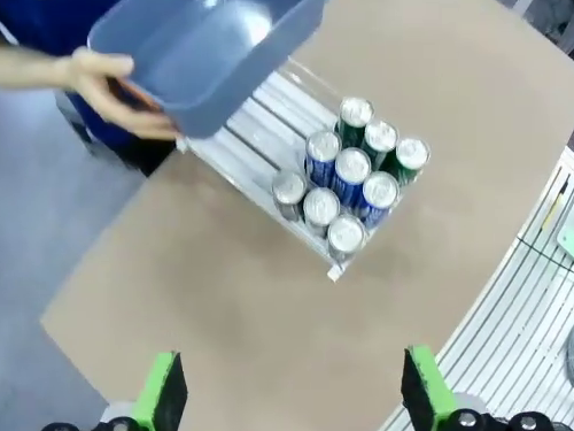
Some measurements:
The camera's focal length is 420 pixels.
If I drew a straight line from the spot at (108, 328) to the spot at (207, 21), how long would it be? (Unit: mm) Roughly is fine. 544
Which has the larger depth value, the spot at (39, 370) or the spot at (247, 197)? spot at (39, 370)
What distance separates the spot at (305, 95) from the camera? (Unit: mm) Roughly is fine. 762
